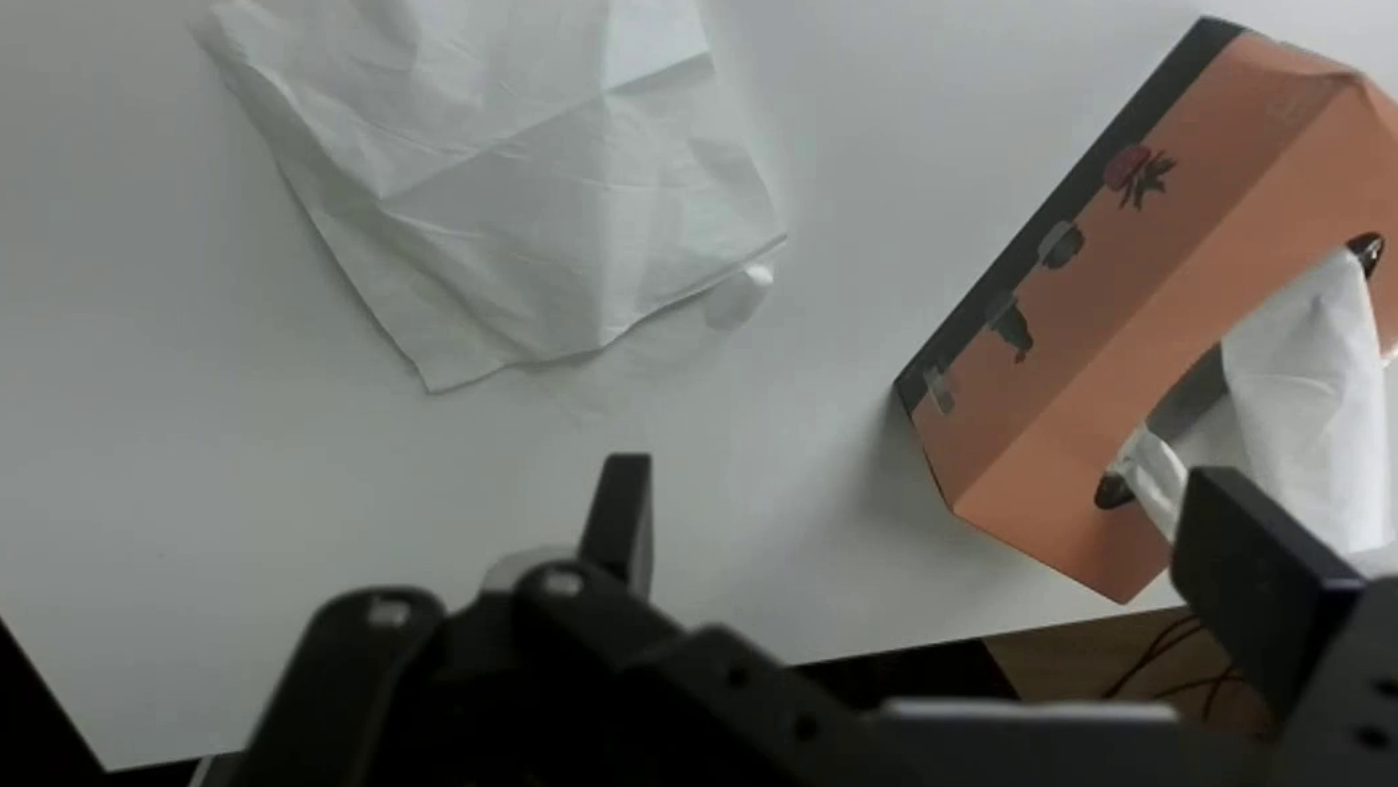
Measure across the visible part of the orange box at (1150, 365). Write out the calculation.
Real size: about 23.2 cm
Opposite edges: (999, 537), (1388, 98)
Apparent size = sqrt((1388 - 999)^2 + (537 - 98)^2) = 587 px
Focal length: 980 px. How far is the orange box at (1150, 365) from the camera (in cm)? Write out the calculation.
Depth = focal length * real size / apparent size = 980 * 23.2 / 587 = 38.7 cm
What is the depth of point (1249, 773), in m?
0.089
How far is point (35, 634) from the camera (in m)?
0.595
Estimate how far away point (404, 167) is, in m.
0.454
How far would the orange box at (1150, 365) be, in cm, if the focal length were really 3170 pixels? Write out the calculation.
Depth = focal length * real size / apparent size = 3170 * 23.2 / 587 = 125.3 cm
